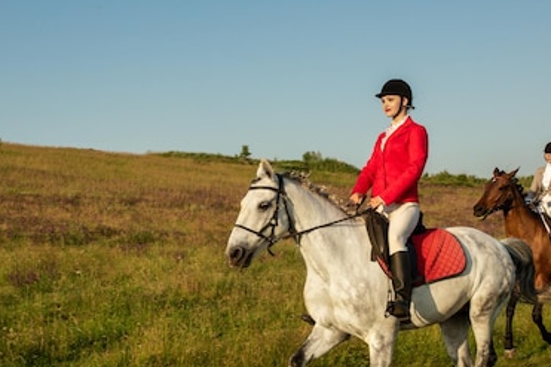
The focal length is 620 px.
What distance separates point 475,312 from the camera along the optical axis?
6107 mm

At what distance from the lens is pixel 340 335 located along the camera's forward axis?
563cm

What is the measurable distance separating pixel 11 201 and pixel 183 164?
32648 millimetres

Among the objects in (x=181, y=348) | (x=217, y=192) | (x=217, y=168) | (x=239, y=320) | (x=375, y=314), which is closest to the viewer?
(x=375, y=314)

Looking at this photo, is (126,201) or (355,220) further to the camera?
(126,201)

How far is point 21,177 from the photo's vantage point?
35.5 m

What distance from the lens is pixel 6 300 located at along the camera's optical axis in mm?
10012

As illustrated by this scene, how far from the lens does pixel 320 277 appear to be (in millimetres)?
5590

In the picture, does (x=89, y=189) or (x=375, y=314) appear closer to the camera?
(x=375, y=314)

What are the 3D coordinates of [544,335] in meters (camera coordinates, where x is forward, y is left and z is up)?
(9.85, -4.35, -2.45)

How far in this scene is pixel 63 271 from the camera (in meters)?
12.4

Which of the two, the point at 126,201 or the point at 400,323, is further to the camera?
the point at 126,201

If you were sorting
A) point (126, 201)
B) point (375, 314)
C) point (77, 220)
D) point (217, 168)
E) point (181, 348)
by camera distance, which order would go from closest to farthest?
point (375, 314)
point (181, 348)
point (77, 220)
point (126, 201)
point (217, 168)

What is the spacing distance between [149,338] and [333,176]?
49.0 metres

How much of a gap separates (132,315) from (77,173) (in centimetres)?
3357

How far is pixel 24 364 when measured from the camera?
23.7ft

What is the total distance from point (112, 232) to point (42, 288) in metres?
7.28

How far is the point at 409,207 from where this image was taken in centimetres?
570

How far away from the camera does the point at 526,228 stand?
10.9 meters

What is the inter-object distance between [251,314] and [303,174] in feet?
15.8

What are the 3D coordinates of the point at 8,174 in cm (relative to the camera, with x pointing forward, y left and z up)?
(3637, 1575, 50)

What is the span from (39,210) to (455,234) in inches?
746

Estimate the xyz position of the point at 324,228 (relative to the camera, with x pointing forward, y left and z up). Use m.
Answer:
(5.64, -0.45, -0.41)
